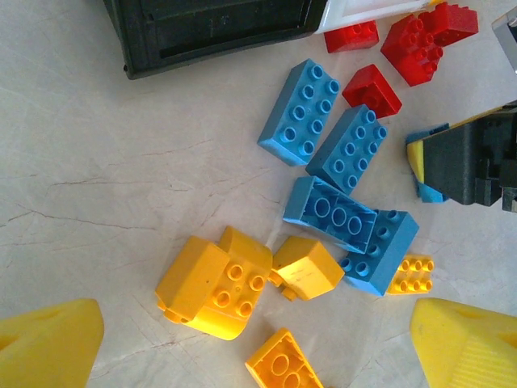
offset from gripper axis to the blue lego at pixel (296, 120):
Right 3 centimeters, up 3 centimeters
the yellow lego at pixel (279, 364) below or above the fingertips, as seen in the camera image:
Below
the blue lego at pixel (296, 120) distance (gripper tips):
14 centimeters
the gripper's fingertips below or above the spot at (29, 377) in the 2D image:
Above
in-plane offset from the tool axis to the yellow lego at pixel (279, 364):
Right 1 centimeter; down 11 centimeters
